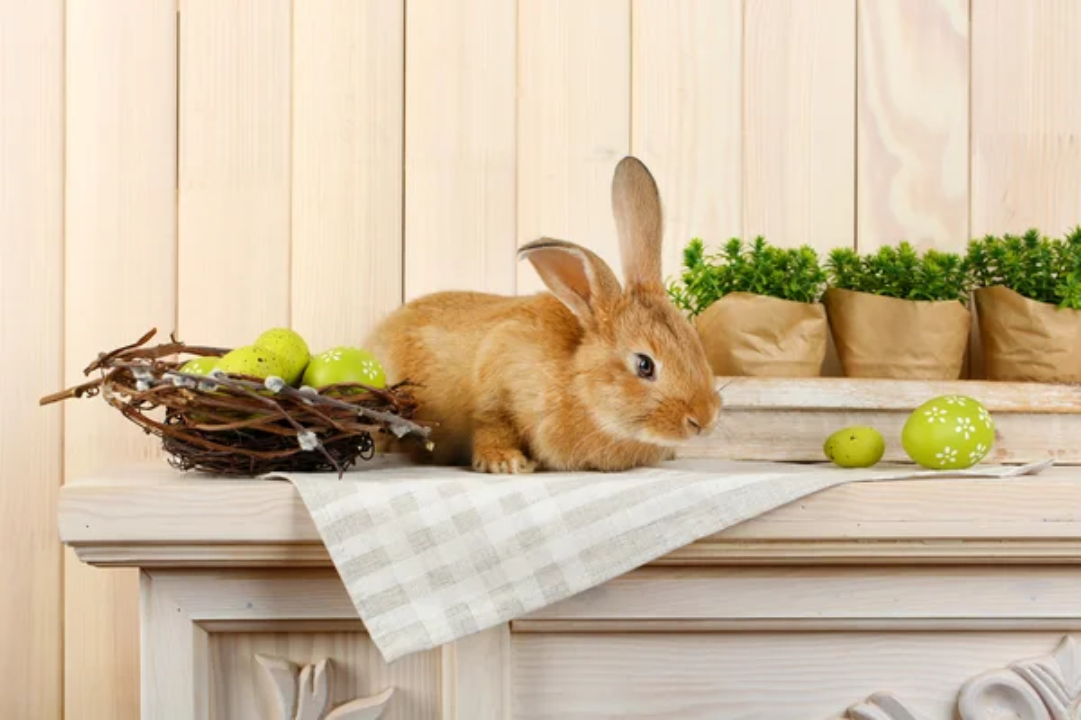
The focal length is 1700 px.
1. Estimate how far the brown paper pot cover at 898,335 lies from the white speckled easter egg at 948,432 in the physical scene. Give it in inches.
Straight line: 5.8 in.
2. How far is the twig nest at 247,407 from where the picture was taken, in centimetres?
Roughly 97.8 cm.
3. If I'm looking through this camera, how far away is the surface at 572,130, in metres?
Roughly 1.320 m.
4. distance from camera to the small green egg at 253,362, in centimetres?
About 103.2 cm from the camera.
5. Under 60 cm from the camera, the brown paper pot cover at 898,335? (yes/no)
no
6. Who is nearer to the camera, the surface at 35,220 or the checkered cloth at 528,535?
Going with the checkered cloth at 528,535.
